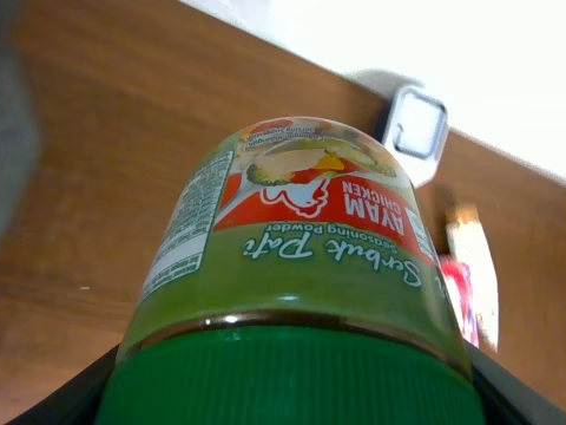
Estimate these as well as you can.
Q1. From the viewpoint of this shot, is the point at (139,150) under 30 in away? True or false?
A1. true

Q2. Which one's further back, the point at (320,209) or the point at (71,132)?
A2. The point at (71,132) sits farther back.

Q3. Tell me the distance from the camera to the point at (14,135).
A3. Around 17.0 in.

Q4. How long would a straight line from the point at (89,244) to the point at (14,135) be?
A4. It comes to 5.7 in.

